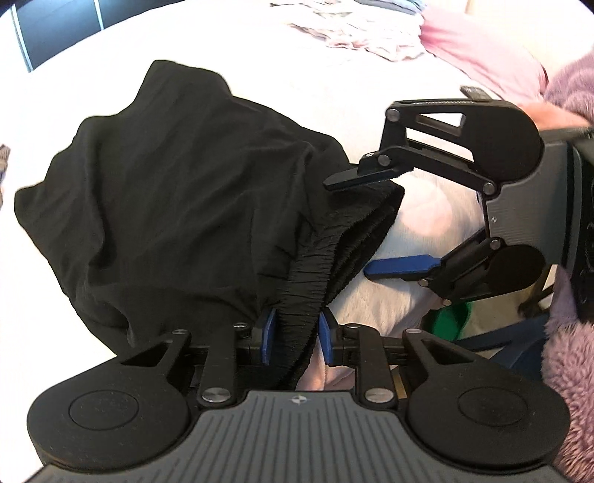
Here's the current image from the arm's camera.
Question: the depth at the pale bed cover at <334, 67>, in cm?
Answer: 34.2 cm.

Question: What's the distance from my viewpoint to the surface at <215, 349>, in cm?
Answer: 8.1 cm.

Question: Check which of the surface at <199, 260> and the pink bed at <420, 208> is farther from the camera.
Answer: The pink bed at <420, 208>.

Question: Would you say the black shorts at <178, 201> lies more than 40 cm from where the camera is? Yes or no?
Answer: No.

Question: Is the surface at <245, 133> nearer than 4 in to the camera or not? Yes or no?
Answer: No.

